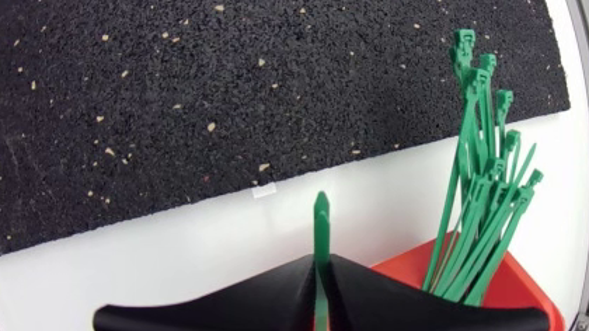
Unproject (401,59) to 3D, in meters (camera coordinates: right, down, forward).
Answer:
(0.070, -0.071, 0.195)

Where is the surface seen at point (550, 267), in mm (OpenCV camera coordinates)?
(292, 116, 266)

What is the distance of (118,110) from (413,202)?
20.4 cm

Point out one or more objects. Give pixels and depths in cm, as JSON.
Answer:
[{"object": "black speckled mat", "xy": [226, 68], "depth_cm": 17.6}, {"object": "red box", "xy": [515, 298], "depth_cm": 13.9}]

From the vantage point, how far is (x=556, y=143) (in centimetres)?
24.8

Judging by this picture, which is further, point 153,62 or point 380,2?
point 380,2

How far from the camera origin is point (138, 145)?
17.0 cm

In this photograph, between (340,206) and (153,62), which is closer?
(153,62)

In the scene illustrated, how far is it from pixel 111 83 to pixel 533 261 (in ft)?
1.31

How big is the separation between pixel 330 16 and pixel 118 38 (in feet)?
0.43

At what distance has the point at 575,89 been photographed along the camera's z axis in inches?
9.94

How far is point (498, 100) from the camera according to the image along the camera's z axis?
0.12 metres

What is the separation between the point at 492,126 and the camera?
0.13 metres

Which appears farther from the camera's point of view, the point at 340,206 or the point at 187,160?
the point at 340,206

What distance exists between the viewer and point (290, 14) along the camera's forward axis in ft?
0.59

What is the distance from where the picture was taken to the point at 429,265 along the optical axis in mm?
146

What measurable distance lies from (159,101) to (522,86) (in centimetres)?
27.8

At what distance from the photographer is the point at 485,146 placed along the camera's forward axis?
129mm
